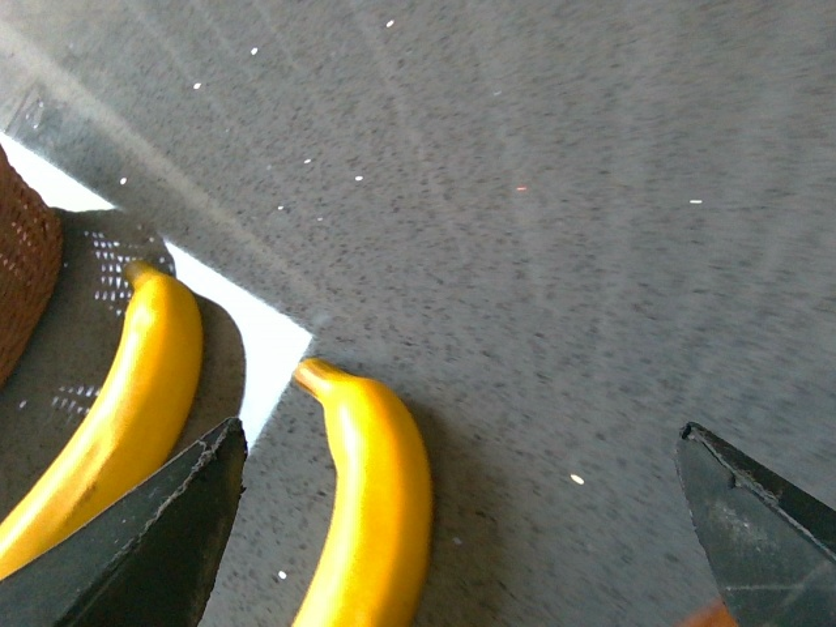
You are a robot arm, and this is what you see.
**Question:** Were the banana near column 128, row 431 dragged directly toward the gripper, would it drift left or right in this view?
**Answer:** right

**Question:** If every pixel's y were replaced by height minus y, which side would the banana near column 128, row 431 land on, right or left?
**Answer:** left

